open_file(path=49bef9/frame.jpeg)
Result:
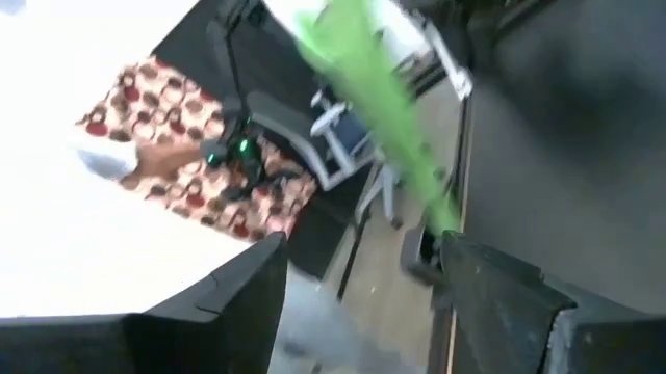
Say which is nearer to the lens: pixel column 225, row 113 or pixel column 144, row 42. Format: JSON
{"estimate": "pixel column 225, row 113"}
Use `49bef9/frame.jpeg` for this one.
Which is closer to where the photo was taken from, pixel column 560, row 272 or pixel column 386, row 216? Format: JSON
{"estimate": "pixel column 560, row 272"}
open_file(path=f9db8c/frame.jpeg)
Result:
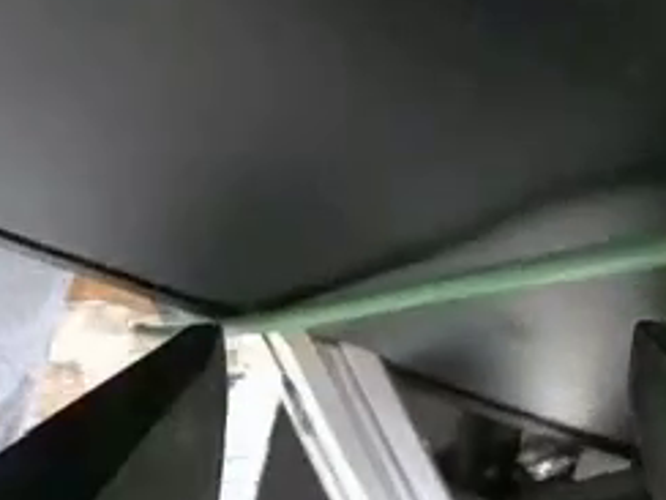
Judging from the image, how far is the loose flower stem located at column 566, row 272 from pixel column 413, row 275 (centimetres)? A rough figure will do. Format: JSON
{"estimate_cm": 3}
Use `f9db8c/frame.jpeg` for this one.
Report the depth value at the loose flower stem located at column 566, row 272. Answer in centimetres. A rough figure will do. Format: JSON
{"estimate_cm": 13}
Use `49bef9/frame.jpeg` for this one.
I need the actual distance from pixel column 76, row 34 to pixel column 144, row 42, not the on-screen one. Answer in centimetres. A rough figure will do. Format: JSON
{"estimate_cm": 43}
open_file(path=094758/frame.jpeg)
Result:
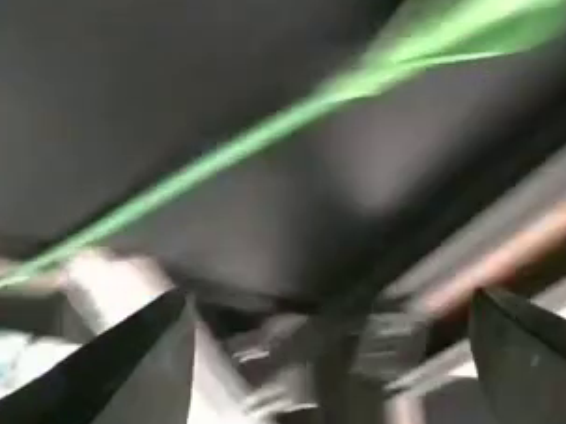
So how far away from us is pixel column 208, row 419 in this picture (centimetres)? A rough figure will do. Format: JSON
{"estimate_cm": 21}
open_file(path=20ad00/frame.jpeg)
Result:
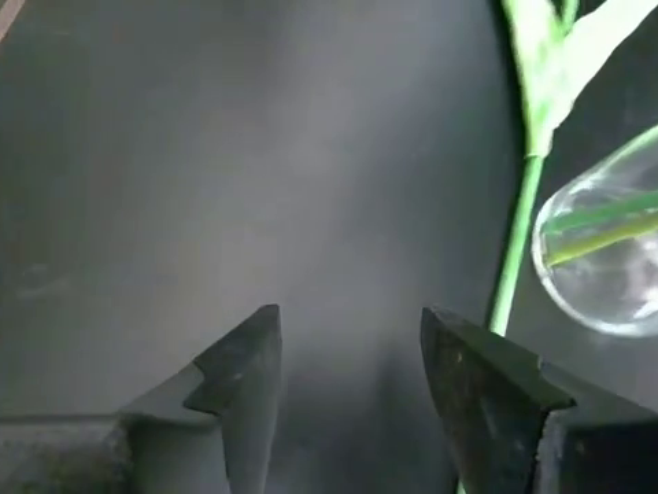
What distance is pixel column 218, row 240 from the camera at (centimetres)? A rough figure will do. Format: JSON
{"estimate_cm": 17}
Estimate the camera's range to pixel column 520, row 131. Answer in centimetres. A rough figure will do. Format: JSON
{"estimate_cm": 18}
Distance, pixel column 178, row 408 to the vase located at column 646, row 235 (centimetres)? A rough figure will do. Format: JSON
{"estimate_cm": 13}
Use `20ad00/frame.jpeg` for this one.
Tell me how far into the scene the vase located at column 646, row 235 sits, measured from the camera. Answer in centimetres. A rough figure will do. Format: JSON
{"estimate_cm": 13}
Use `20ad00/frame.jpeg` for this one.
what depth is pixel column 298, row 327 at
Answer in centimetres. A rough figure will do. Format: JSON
{"estimate_cm": 16}
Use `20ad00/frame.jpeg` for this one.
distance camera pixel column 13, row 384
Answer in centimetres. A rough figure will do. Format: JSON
{"estimate_cm": 15}
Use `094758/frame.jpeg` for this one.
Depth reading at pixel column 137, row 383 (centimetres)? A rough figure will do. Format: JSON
{"estimate_cm": 7}
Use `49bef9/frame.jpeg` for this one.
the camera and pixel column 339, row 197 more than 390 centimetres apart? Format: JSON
{"estimate": false}
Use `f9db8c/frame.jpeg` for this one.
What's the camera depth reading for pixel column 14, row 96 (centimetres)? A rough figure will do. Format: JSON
{"estimate_cm": 13}
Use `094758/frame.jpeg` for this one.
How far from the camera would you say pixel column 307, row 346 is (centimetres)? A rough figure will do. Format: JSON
{"estimate_cm": 24}
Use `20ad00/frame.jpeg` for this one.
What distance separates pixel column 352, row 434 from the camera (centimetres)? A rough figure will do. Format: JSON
{"estimate_cm": 15}
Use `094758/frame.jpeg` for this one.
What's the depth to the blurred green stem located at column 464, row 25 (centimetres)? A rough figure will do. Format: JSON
{"estimate_cm": 12}
